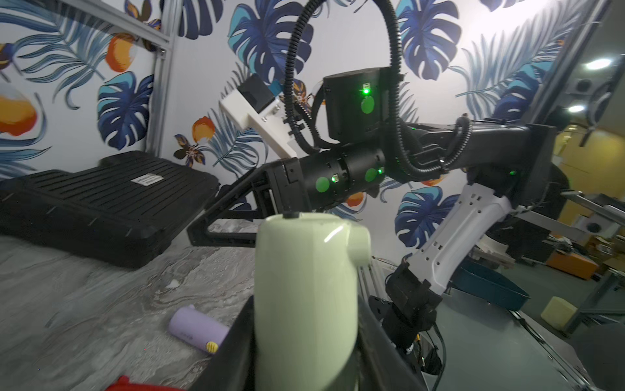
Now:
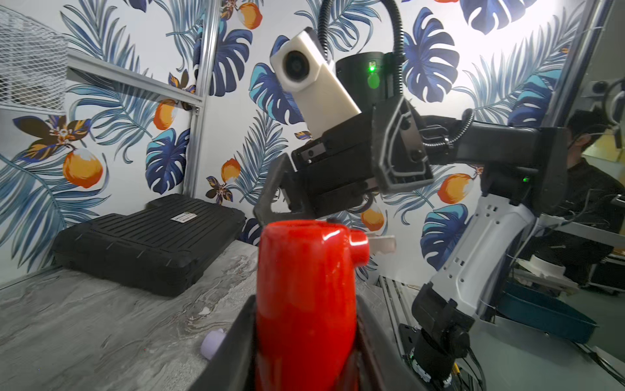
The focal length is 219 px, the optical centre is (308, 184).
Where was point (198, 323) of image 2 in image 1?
[166, 297]
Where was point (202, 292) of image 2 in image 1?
[170, 264]
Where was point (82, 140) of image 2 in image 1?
[3, 72]
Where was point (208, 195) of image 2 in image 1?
[176, 155]
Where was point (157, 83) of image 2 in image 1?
[110, 9]
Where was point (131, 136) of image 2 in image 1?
[76, 74]
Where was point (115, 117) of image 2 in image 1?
[50, 46]
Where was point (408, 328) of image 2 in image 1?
[377, 300]
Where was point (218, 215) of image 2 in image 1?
[188, 180]
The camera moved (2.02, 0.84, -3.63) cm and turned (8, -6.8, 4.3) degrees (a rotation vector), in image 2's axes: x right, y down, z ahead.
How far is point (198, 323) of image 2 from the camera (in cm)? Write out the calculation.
Same point in image 1: (166, 297)
Lens distortion: small, but non-square pixels can throw off triangulation
Estimated depth ≈ 40.1 cm
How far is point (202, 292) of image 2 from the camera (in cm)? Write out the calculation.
Same point in image 1: (170, 264)
Lens distortion: small, but non-square pixels can throw off triangulation
Estimated depth ≈ 47.4 cm
